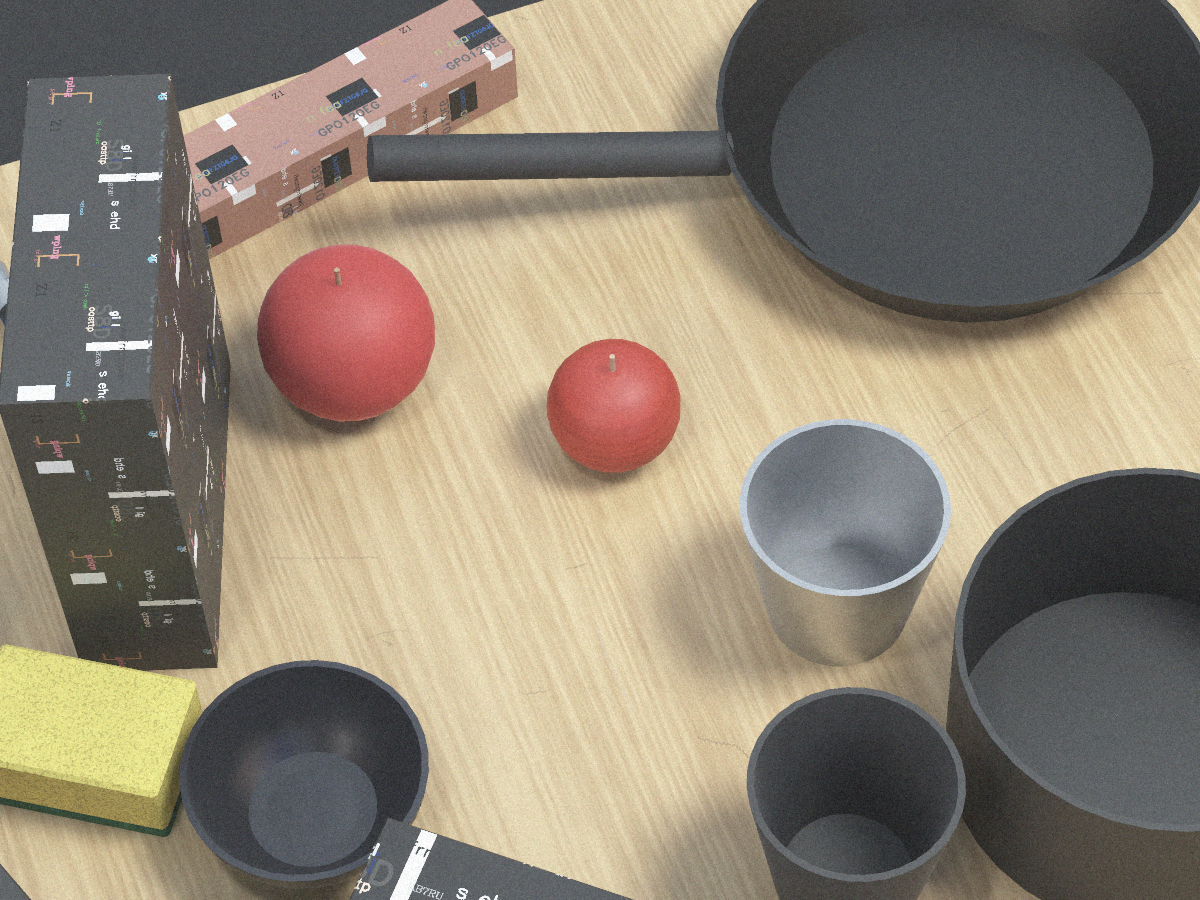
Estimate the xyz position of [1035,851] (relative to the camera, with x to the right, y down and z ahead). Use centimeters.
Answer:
(17.7, 16.3, 126.6)

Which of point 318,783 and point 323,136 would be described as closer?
point 318,783

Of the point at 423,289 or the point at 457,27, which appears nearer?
the point at 423,289

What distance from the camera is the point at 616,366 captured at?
138.6 centimetres

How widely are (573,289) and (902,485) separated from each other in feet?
0.712

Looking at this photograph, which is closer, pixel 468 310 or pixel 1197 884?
pixel 1197 884

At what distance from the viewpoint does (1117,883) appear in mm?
1255

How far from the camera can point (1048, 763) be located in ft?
4.358

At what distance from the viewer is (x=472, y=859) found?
48.51 inches

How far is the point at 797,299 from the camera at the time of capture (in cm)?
147.4

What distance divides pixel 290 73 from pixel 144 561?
3.669 ft

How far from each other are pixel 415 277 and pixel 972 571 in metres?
0.346

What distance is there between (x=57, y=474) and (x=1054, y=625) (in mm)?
440

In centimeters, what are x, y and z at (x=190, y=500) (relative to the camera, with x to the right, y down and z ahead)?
(-17.1, 2.1, 129.9)

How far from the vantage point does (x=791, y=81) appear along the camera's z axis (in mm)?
1541

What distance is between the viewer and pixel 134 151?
1264 mm

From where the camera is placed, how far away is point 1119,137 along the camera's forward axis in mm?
1520
